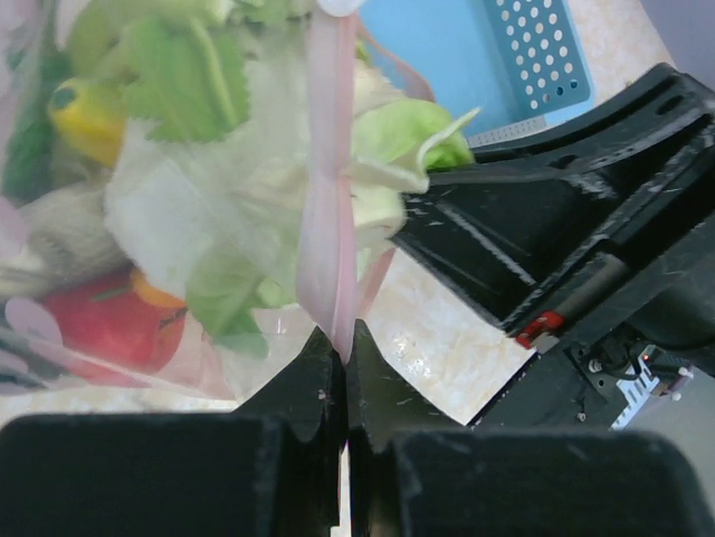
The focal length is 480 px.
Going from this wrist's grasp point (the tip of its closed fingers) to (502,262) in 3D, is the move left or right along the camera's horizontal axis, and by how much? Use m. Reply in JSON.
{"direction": "right", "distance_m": 0.060}

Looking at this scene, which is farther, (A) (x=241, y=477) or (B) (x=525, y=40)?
(B) (x=525, y=40)

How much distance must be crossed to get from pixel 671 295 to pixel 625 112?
65 mm

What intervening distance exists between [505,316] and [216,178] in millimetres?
122

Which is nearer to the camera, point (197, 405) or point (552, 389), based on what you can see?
point (197, 405)

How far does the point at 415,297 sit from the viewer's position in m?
0.442

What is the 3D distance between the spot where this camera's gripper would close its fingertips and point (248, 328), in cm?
4.8

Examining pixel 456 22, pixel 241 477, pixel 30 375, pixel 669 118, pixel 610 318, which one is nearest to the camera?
pixel 241 477

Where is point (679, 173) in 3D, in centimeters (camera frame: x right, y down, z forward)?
(9.5, -2.8, 14.5)

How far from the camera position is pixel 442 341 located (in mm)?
450

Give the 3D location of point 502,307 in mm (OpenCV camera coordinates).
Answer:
(56, 15, 189)

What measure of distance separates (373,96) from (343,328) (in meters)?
0.087

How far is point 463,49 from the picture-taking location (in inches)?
18.59

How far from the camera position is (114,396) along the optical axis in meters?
0.351

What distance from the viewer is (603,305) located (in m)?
0.164

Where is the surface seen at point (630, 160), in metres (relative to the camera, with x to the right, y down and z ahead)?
(0.084, -0.033, 0.150)

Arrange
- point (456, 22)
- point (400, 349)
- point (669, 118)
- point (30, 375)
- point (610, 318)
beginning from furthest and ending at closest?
point (456, 22), point (400, 349), point (30, 375), point (610, 318), point (669, 118)

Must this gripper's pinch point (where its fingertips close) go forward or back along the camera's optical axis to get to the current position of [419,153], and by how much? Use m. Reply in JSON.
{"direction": "forward", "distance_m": 0.025}

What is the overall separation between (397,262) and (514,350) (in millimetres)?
151

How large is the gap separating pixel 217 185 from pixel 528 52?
0.389 m

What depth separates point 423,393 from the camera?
441 millimetres

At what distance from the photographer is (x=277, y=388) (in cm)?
9.1

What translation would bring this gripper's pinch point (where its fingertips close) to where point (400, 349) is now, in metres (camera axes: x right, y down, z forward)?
(0.043, 0.053, 0.286)

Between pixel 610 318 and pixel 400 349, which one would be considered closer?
pixel 610 318

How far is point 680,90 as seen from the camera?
0.147m

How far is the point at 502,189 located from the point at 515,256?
0.087ft

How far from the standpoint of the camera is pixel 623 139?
0.494ft
